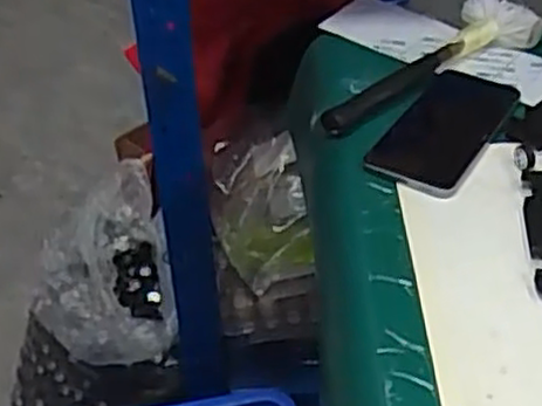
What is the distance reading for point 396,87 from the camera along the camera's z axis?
68.6cm

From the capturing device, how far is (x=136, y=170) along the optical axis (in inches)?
55.48

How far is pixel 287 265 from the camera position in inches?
39.44

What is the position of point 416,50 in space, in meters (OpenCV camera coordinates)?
(0.135, -0.143, 0.761)

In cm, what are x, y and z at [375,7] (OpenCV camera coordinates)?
(10.5, -19.7, 82.6)

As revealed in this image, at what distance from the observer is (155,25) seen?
794mm

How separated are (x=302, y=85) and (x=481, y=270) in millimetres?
377

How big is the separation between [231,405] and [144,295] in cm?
34.5

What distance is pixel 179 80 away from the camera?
0.82 metres

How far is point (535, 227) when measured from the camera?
560mm

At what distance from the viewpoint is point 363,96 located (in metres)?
0.69

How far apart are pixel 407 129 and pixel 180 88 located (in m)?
0.23

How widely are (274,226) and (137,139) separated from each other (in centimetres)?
73.7

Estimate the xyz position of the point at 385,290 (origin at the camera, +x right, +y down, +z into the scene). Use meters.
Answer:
(0.074, 0.057, 0.532)

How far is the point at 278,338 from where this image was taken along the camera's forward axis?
110.4 cm

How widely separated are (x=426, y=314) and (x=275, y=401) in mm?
550

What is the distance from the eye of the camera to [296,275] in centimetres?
100.9
